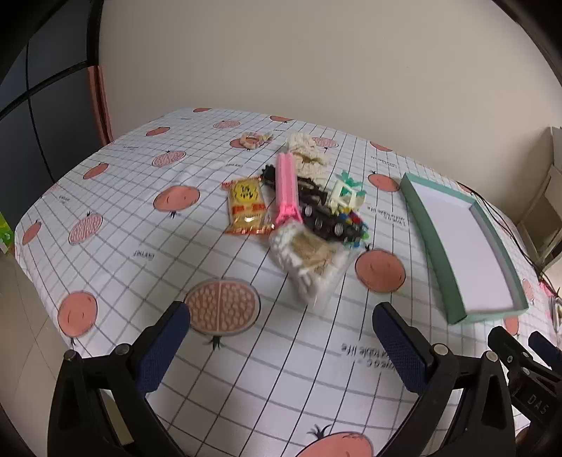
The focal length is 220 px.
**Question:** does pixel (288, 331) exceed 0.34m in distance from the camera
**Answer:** No.

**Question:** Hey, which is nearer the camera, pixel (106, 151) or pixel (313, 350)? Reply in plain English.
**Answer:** Pixel (313, 350) is closer to the camera.

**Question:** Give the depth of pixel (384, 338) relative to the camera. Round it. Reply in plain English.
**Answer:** About 0.09m from the camera.

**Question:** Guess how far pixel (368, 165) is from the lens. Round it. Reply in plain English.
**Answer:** It's 0.41m away.

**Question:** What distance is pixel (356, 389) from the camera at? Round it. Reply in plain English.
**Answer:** 0.14m from the camera.

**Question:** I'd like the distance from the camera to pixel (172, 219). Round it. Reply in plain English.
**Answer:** Depth: 0.26m.

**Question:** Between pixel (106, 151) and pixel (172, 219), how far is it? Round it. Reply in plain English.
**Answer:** 0.42m or so.

